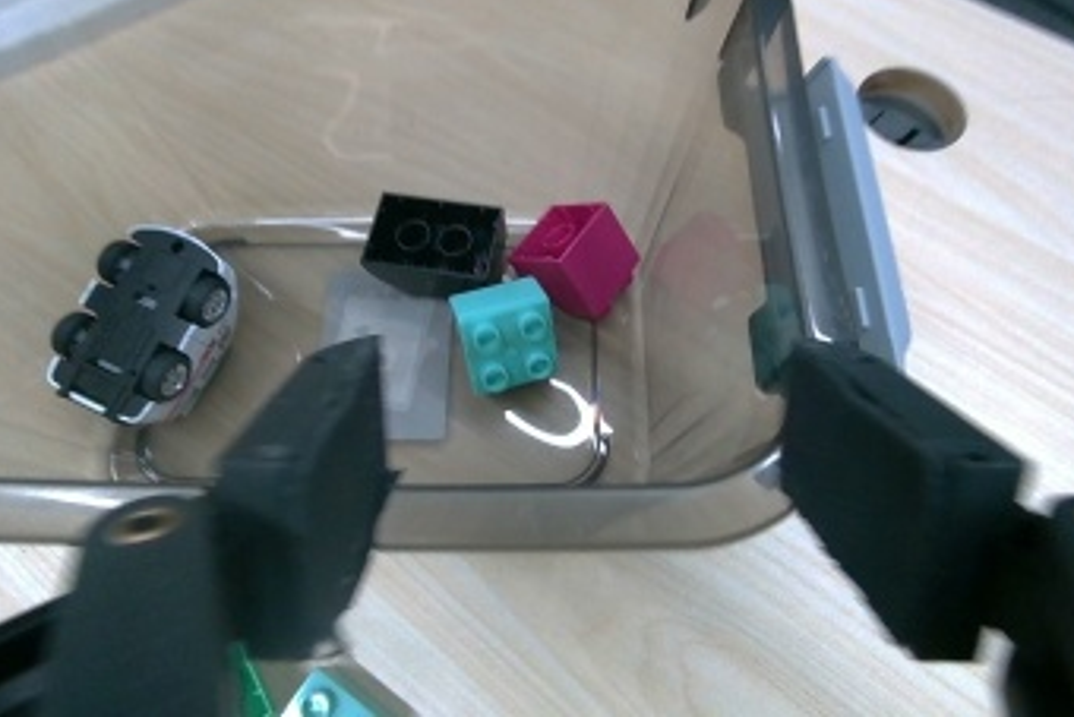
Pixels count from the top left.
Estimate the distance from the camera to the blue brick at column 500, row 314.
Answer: roughly 9.3 in
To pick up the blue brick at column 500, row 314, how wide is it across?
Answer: roughly 1.2 in
